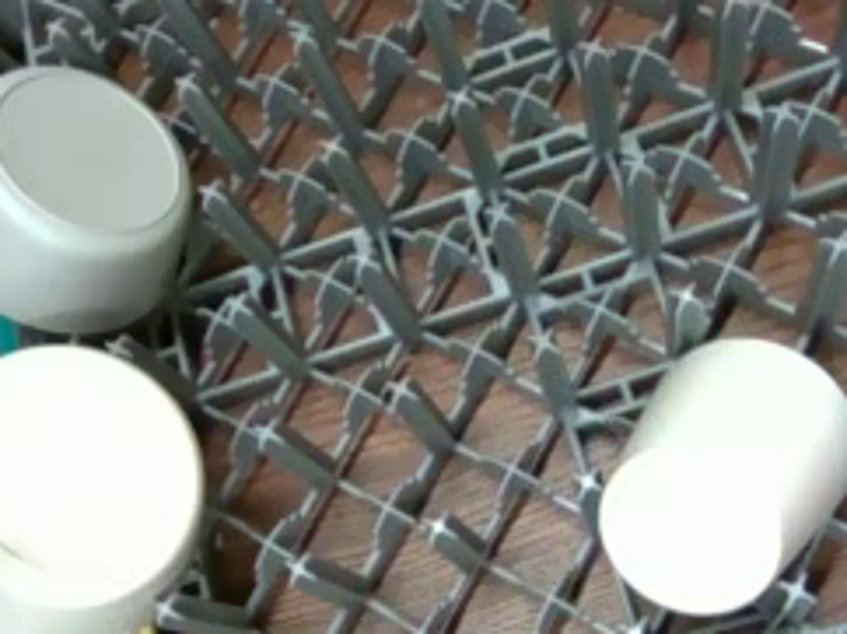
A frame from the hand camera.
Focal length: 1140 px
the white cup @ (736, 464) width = 6.5 centimetres.
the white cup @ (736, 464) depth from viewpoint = 34.2 centimetres.
